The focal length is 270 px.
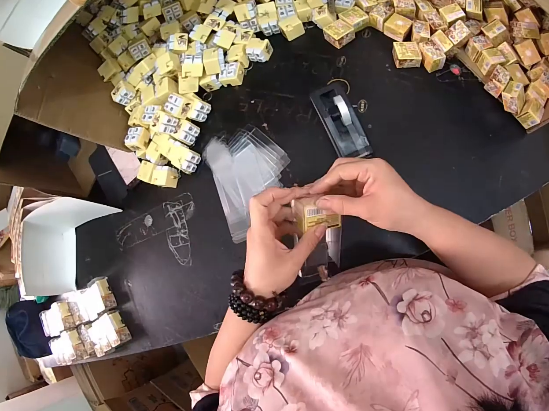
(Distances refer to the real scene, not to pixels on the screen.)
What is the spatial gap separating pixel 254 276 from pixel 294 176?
0.241 m

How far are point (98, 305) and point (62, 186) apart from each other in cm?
47.8

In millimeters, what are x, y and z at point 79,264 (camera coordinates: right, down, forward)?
(-634, 175, 687)

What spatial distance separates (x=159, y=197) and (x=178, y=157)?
0.125 m

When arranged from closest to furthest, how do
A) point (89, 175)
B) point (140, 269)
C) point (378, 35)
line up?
point (378, 35), point (140, 269), point (89, 175)

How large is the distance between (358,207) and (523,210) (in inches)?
30.43

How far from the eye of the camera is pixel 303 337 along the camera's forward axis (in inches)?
9.62

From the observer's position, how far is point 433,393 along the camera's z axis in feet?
0.424

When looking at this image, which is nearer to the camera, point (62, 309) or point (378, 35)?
point (378, 35)

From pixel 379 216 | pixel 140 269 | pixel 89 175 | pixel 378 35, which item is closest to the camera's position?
pixel 379 216

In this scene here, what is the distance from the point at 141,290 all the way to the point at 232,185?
1.181 ft

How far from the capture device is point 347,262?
475 millimetres

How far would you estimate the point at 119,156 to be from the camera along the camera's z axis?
59.1 cm

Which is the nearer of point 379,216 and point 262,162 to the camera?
point 379,216

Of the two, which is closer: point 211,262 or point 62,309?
point 211,262

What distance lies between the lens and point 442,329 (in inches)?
6.81

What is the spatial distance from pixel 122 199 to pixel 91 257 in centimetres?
22.1

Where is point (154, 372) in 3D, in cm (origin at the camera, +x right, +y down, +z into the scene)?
(-61.8, 81.4, 105.8)

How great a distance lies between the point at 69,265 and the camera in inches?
27.45

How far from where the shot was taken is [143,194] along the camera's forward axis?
614mm

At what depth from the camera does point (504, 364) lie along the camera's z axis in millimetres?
114

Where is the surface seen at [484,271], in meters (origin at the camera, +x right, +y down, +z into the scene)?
(0.249, 0.075, 0.241)

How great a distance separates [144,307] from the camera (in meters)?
0.581
